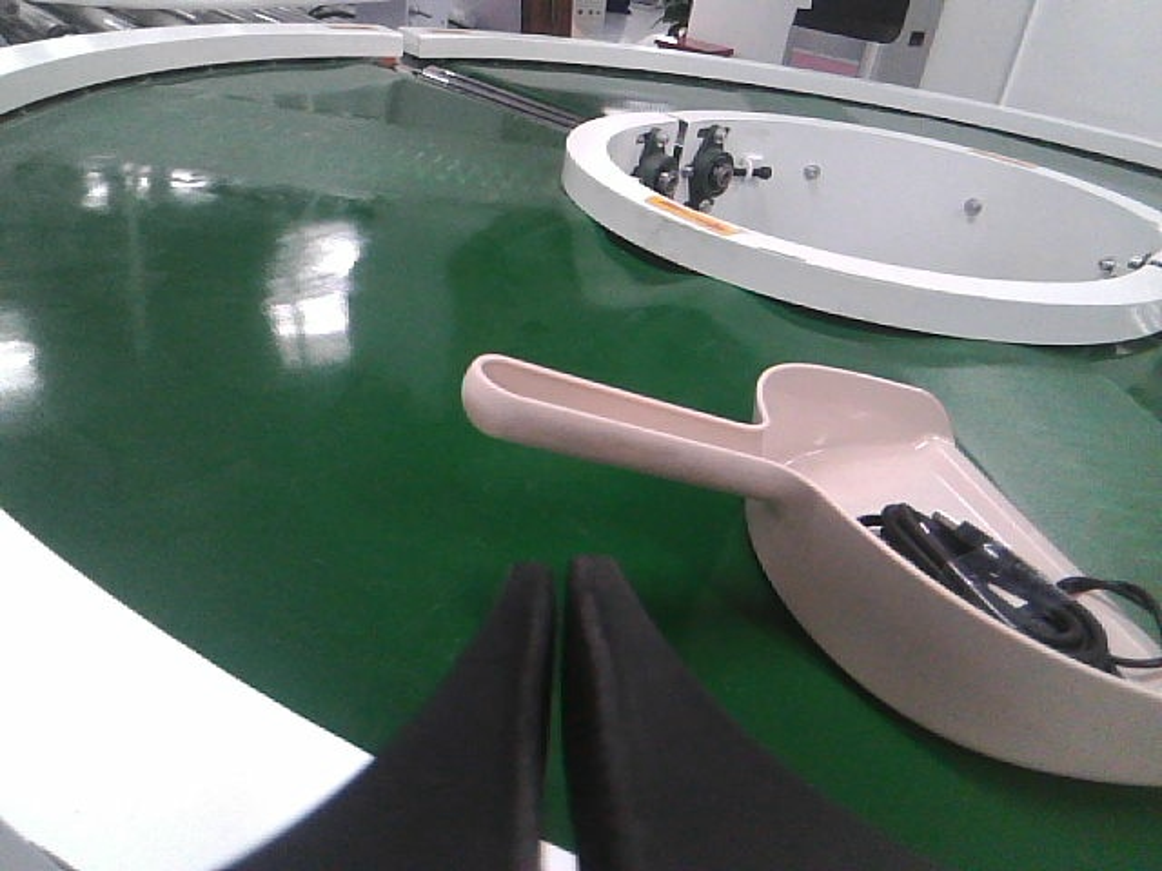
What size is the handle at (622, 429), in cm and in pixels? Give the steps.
Actual size ≈ 12.2 cm
Opposite edges: (464, 386), (800, 478)
Size in pixels = √((800 - 464)² + (478 - 386)²) = 348 px
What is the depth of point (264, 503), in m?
0.361
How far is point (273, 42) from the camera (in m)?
1.170
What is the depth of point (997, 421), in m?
0.524
